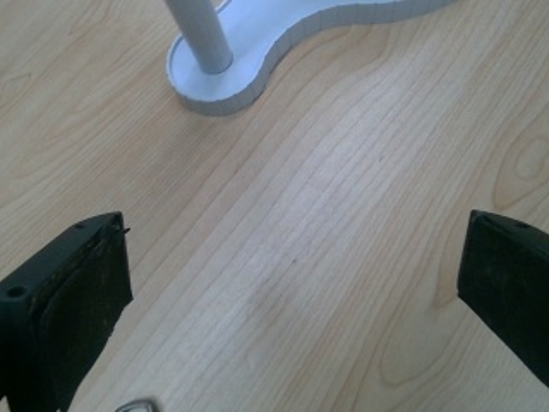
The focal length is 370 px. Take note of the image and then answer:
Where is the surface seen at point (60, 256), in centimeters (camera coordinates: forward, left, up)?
(6.9, 4.1, -1.0)

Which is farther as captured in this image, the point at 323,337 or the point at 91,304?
the point at 323,337

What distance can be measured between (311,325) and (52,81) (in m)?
0.224

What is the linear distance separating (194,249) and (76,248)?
0.418ft

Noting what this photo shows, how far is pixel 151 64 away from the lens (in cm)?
23.2

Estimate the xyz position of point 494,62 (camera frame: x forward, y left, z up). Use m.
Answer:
(0.208, -0.119, 0.078)

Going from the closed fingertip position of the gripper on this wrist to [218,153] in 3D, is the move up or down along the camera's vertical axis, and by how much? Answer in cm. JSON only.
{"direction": "up", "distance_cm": 3.7}

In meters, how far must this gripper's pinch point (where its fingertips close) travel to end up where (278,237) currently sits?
0.081

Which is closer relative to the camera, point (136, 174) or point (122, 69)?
point (136, 174)

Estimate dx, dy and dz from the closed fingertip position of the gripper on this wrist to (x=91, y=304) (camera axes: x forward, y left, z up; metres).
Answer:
(-0.038, 0.041, -0.013)

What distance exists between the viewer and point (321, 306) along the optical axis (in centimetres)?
18.4

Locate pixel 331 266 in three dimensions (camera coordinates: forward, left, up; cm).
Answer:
(18.8, -2.8, -3.0)

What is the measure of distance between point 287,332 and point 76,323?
127 mm

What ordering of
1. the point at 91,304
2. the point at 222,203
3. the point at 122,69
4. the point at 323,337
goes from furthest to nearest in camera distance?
1. the point at 122,69
2. the point at 222,203
3. the point at 323,337
4. the point at 91,304

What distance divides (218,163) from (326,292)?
0.091 metres

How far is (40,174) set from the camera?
220mm

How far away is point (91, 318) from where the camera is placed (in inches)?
2.97

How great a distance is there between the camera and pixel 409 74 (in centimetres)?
21.1

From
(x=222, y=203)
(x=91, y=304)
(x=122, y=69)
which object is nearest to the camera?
(x=91, y=304)

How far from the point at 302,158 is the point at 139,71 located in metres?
0.120

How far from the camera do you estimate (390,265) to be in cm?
18.5

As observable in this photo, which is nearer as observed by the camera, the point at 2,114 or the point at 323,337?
the point at 323,337

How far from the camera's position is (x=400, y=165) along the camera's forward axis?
0.198m

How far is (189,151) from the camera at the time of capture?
0.699ft

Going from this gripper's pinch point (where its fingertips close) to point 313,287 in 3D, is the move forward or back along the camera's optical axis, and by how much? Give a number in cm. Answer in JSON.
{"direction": "forward", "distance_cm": 7.2}

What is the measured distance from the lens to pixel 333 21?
0.221 meters

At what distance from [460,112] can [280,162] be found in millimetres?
99
